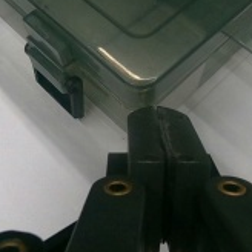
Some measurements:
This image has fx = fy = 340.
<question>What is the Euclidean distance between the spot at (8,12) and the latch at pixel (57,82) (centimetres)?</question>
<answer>5.4 centimeters</answer>
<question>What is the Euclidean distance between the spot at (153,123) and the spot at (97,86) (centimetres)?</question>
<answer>3.9 centimeters</answer>
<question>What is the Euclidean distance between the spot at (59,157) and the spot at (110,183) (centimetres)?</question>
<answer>7.0 centimeters</answer>
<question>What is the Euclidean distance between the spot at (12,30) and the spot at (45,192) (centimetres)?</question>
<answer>8.5 centimeters</answer>
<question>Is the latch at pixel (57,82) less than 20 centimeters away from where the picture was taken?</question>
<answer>yes</answer>
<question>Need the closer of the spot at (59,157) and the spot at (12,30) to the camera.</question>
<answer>the spot at (59,157)</answer>
